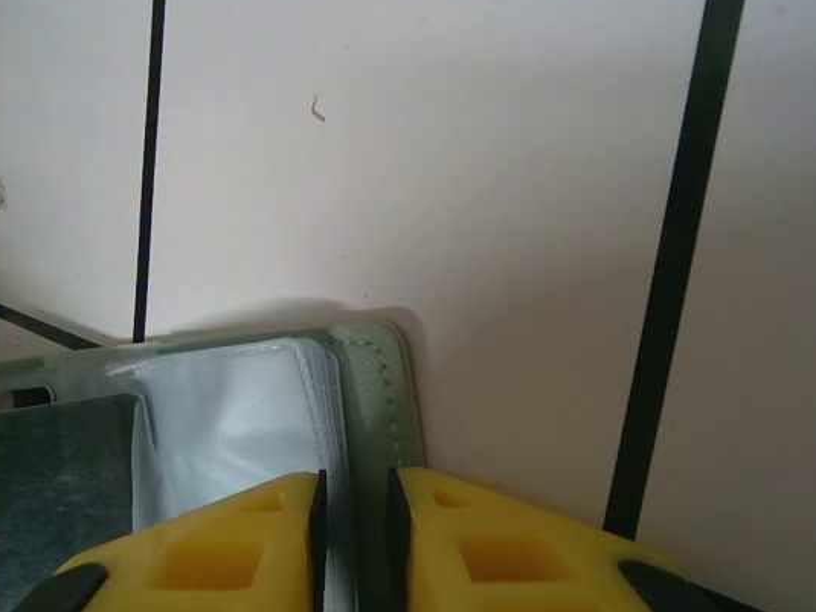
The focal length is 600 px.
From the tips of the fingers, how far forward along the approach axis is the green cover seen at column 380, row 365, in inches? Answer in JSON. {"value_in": 0.5}
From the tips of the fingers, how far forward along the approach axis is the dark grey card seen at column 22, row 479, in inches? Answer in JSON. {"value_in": 0.9}
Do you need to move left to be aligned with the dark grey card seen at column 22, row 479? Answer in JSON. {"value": true}
